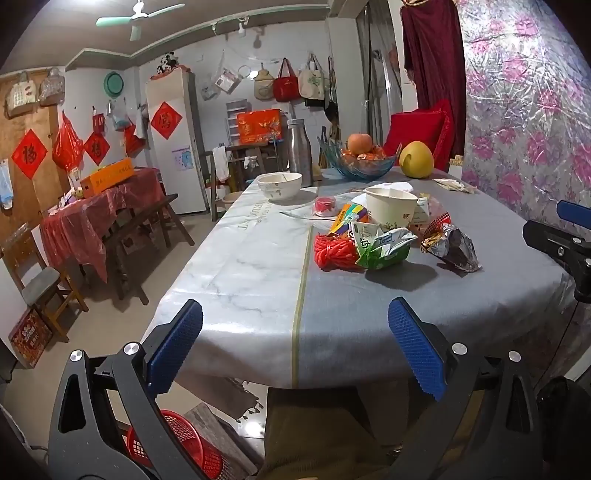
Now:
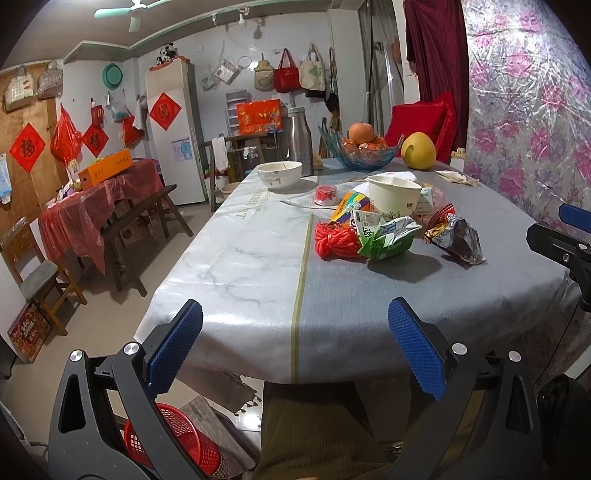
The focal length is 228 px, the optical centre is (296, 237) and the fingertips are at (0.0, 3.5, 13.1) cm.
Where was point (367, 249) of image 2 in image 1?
[364, 260]
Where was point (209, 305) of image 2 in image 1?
[213, 314]
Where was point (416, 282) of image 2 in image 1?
[413, 290]
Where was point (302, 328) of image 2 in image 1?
[302, 336]
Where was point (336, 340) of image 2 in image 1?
[335, 347]
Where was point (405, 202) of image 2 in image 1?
[401, 213]
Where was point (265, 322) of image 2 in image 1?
[266, 330]
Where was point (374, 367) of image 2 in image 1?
[370, 370]
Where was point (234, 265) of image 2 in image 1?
[236, 276]
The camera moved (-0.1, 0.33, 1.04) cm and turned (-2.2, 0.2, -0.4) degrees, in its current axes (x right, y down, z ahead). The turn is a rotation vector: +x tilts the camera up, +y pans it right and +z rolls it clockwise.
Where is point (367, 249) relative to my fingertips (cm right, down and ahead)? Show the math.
Same point in image 1: (364, 260)
Lens distortion: small
Without the rotation = (364, 260) rotated by (2.2, -0.2, 0.4) degrees = (363, 252)
Shift in x = 363 - 367 = -4 px, too small to triangulate
Depth ≈ 23.8 cm
Right of the camera ≈ 7.7 cm
Down from the camera ≈ 1.4 cm
Offset = (right, down, depth) - fingertips = (7.7, 1.4, 23.8) - (0.0, 3.5, 13.1) = (7.7, -2.1, 10.7) cm
Between the fingers? no
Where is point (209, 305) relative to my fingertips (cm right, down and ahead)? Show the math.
Same point in image 1: (213, 314)
Lens distortion: small
Without the rotation = (213, 314) rotated by (2.2, -0.2, 0.4) degrees = (213, 304)
Shift in x = 213 - 209 = 4 px, too small to triangulate
Depth ≈ 22.7 cm
Right of the camera ≈ -9.4 cm
Down from the camera ≈ 7.4 cm
Offset = (right, down, depth) - fingertips = (-9.4, 7.4, 22.7) - (0.0, 3.5, 13.1) = (-9.4, 3.9, 9.6) cm
Between the fingers? no
